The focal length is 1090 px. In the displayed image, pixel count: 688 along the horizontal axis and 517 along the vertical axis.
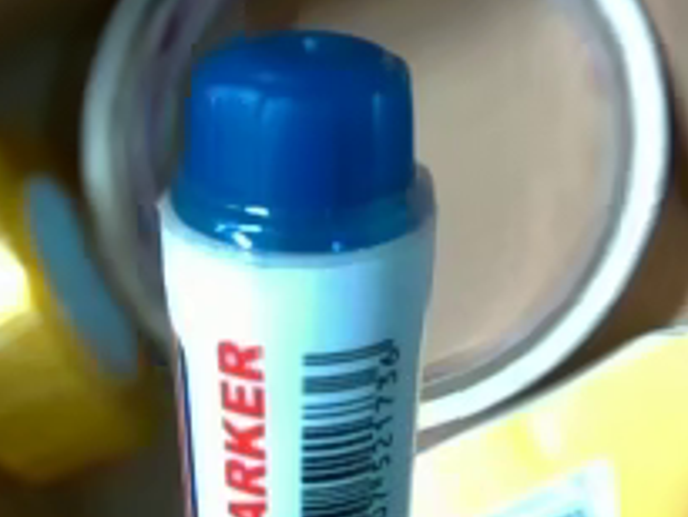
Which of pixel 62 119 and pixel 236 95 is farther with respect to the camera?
pixel 62 119

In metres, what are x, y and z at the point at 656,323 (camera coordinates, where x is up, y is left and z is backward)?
(-0.011, -0.053, -0.187)

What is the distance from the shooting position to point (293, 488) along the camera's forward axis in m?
0.063

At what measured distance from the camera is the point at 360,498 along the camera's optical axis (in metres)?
0.065

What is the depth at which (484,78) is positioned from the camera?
19.1cm

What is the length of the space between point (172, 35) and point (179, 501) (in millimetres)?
83

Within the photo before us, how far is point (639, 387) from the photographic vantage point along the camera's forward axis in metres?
0.176

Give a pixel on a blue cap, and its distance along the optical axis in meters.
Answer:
[300,139], 0.056 meters

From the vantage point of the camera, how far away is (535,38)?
7.47 inches

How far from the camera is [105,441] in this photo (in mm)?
166

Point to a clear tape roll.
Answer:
(552, 62)

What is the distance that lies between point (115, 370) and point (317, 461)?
11.0cm

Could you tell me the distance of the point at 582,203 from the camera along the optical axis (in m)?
0.190

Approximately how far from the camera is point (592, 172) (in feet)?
0.621

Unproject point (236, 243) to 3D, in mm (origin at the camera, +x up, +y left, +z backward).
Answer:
(1, 6, -57)

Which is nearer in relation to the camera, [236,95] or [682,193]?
[236,95]

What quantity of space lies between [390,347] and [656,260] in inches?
5.32

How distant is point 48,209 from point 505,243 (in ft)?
0.252

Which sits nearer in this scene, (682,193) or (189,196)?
(189,196)
